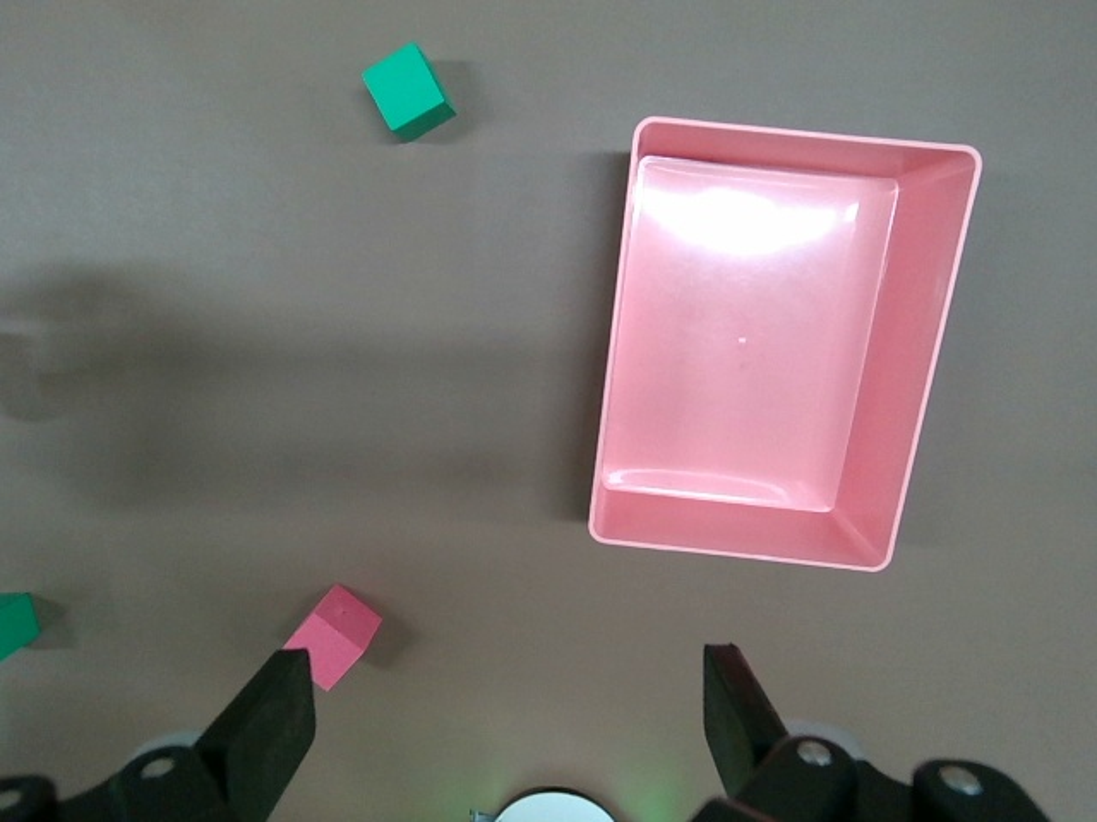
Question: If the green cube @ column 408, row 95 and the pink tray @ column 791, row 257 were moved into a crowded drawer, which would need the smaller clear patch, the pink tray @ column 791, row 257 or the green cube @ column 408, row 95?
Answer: The green cube

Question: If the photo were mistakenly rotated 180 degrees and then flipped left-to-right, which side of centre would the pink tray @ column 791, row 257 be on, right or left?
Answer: Right

